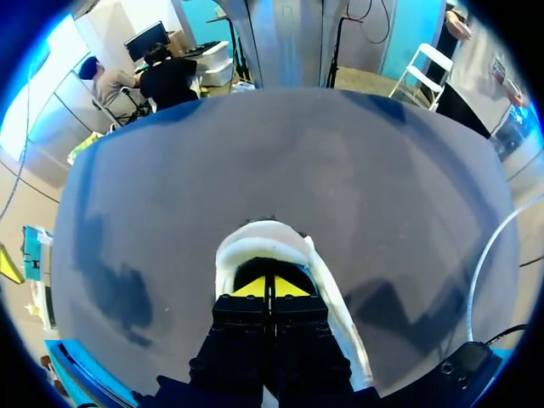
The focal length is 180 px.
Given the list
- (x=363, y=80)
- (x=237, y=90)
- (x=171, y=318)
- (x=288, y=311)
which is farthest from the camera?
(x=363, y=80)

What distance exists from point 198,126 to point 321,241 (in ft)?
0.930

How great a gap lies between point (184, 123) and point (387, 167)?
1.202 feet

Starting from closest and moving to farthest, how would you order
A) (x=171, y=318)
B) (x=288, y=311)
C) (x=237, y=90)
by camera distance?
(x=288, y=311) < (x=171, y=318) < (x=237, y=90)

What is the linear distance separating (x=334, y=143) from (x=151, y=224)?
0.988ft

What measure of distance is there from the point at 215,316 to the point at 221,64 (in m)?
2.017

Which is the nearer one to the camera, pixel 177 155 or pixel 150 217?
pixel 150 217

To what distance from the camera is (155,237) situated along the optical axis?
8.75 inches

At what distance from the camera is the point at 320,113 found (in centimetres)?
26.7

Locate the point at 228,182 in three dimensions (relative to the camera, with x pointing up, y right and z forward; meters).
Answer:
(0.035, -0.057, 0.238)

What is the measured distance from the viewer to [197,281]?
0.644ft

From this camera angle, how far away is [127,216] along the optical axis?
24.3 cm

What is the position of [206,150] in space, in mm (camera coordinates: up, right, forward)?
(91, -101, 263)

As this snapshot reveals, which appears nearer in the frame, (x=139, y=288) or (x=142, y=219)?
(x=139, y=288)

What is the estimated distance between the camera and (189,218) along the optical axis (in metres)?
0.226

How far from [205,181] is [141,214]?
0.127 m

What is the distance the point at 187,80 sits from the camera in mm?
1076

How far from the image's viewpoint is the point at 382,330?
5.87 inches

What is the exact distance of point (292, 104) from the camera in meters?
0.280

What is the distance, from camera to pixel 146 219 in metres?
0.234

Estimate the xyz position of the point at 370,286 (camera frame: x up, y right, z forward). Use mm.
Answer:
(-91, 116, 173)

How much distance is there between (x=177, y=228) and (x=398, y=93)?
92.26 inches

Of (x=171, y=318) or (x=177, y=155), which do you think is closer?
(x=171, y=318)
